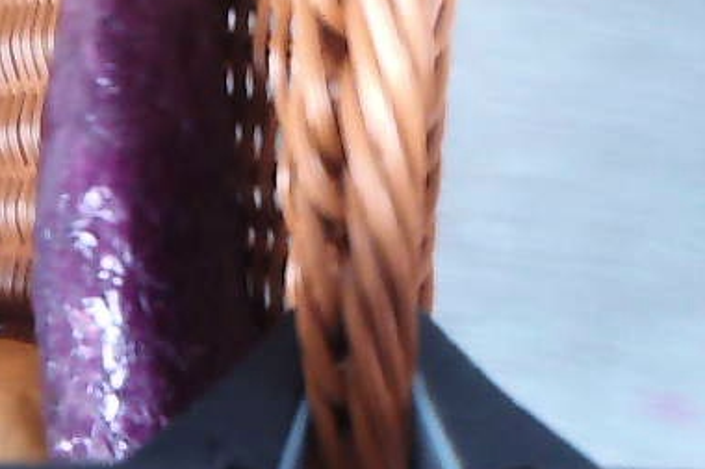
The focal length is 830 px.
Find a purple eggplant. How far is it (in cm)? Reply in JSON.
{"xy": [149, 314], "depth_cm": 15.3}
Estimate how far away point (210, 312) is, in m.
0.159
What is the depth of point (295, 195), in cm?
9.8
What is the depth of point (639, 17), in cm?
30.1
